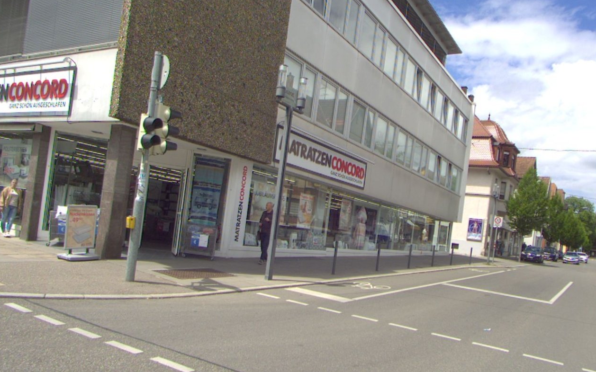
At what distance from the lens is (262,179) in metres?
16.1

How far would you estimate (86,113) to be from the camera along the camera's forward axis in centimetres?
1075

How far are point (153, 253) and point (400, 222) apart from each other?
762 inches

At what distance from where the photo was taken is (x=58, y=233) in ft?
38.3

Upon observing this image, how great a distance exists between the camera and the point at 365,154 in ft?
63.2

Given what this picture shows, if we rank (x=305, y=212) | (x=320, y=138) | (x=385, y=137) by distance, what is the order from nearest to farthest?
(x=320, y=138) < (x=305, y=212) < (x=385, y=137)

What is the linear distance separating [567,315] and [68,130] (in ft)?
43.9

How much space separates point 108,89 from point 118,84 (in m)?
0.80

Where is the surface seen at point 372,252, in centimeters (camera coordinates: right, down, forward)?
(341, 291, 2110)

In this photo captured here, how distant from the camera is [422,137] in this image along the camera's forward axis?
966 inches

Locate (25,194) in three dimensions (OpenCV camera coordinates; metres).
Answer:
(-7.16, 0.24, 12.78)

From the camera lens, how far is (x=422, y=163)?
24933 mm

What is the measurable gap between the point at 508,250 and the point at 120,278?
47.9 metres

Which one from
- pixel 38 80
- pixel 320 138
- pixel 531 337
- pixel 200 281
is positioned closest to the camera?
pixel 531 337

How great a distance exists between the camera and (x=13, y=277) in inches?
291

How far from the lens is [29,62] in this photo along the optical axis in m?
12.4

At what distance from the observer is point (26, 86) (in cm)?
1229

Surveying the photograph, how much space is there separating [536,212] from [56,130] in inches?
1414

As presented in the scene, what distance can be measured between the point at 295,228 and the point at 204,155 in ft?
20.2

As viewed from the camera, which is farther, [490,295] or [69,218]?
[490,295]

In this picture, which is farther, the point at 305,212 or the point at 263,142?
the point at 305,212

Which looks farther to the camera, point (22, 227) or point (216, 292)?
point (22, 227)

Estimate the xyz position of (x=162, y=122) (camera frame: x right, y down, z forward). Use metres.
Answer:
(-2.30, -1.02, 8.25)
